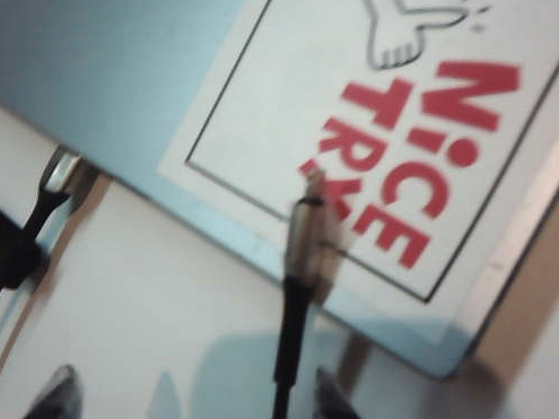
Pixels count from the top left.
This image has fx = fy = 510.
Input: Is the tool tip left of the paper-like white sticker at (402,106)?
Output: Yep.
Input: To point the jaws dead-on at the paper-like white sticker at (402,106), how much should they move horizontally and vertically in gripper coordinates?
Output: It's 47 mm right and 37 mm up.
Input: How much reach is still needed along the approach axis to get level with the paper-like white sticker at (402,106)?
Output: The paper-like white sticker at (402,106): 52 mm.
